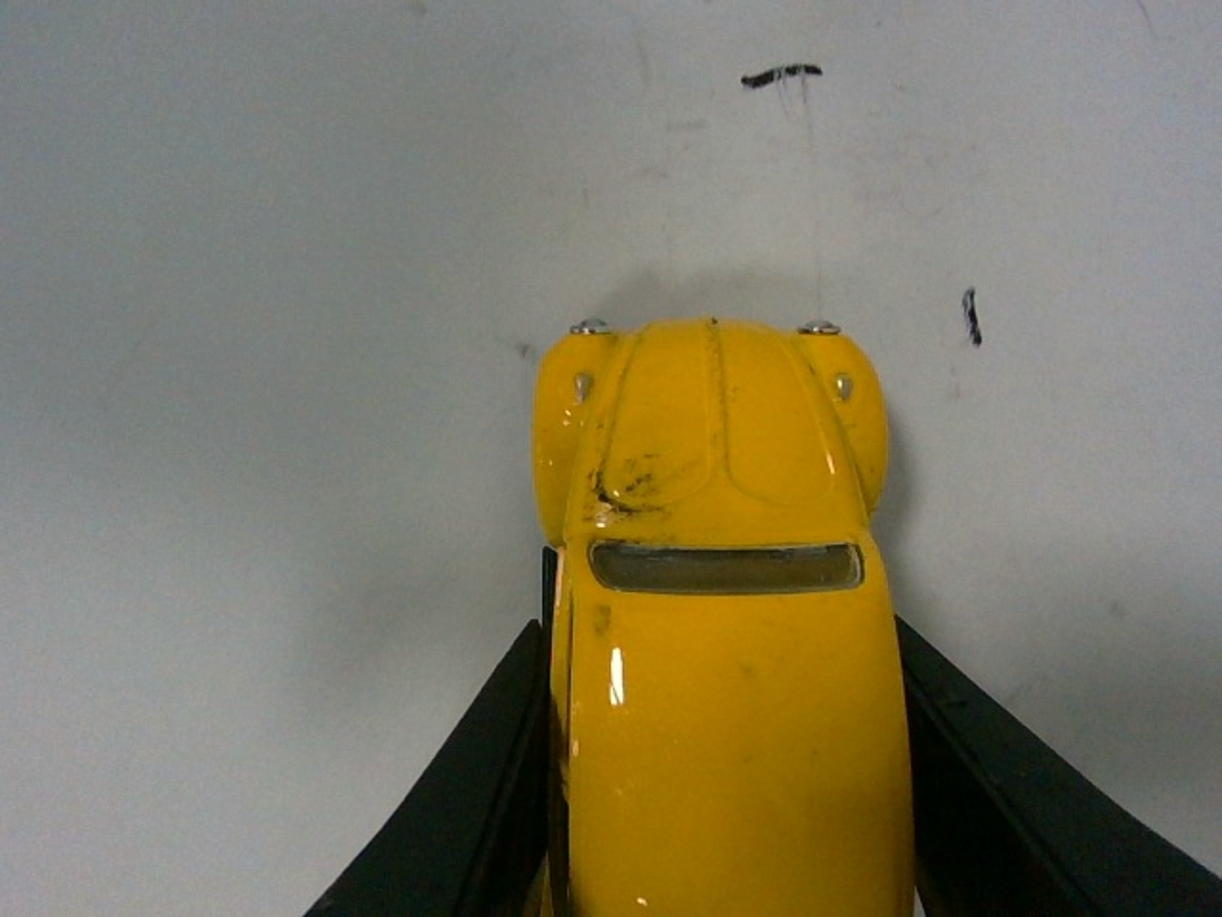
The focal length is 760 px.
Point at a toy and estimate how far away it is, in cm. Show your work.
Position in the image: (711, 440)
Edge pixels: (550, 625), (891, 615)
Size in the image = √((891 − 550)² + (625 − 615)²) = 341 px
Actual size ≈ 3.7 cm
Distance from the camera = focal length × actual size / size in the image = 760 × 3.7 / 341 = 8.2 cm
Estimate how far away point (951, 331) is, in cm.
12.7
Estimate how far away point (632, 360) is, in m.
0.096
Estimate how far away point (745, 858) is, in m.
0.072
